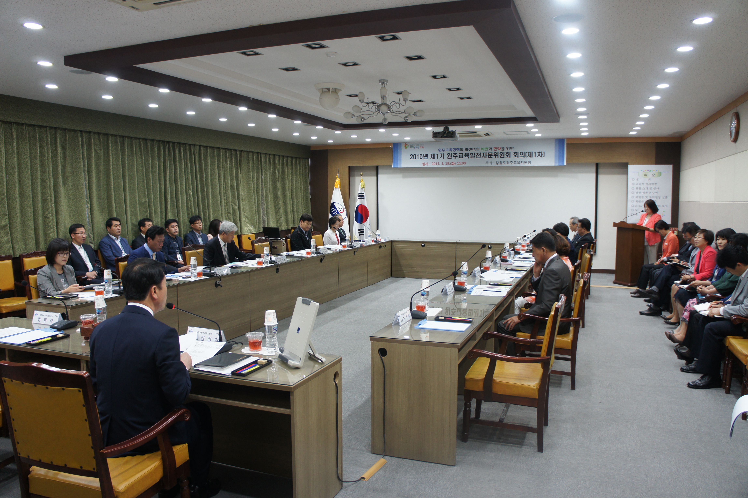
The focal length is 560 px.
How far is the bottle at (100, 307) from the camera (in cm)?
359.3
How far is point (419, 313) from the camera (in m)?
3.906
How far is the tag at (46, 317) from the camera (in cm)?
380.2
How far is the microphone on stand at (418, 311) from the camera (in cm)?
397.1
